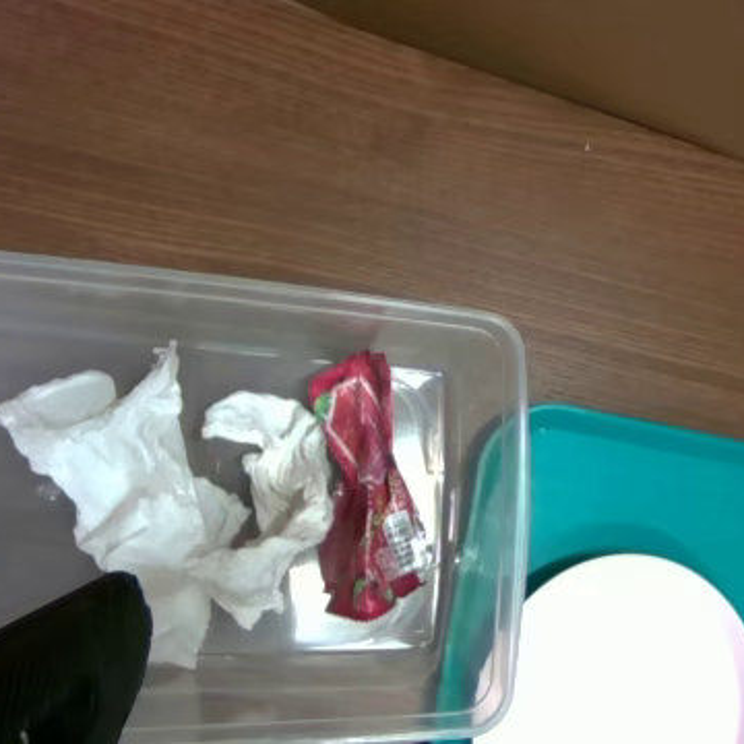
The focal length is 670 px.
[request] Please estimate the fingertips' distance from the red wrapper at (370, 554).
[reply] Looks like 259 mm.
